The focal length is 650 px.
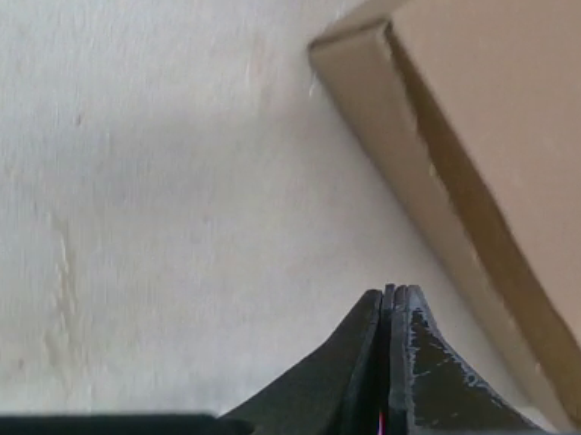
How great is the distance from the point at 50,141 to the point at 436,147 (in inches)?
4.25

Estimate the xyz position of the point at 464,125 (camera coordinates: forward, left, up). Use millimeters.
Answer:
(185, -51, 27)

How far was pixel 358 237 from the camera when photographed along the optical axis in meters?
0.233

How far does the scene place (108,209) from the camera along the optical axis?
200 millimetres

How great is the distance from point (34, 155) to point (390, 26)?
103 mm

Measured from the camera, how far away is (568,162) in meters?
0.203

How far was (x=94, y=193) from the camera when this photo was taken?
19.9 centimetres

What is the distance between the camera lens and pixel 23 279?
0.634ft

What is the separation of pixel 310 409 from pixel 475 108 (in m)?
0.128

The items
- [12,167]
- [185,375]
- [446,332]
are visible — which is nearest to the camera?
[12,167]

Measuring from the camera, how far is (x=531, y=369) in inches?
9.28

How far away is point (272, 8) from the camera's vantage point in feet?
0.711

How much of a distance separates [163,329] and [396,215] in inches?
3.48

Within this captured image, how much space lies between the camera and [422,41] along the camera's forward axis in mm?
178

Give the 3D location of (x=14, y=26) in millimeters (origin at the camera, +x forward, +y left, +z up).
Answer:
(189, 72, 51)

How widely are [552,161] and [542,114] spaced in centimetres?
1.6

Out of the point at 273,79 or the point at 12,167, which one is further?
the point at 273,79

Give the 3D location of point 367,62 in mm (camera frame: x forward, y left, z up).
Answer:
(191, -23, 46)

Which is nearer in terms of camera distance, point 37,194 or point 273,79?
point 37,194

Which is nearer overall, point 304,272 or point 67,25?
point 67,25

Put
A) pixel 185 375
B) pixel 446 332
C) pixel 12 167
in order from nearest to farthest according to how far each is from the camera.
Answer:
pixel 12 167 < pixel 185 375 < pixel 446 332

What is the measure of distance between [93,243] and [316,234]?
0.069 m

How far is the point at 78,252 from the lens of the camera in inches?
7.80
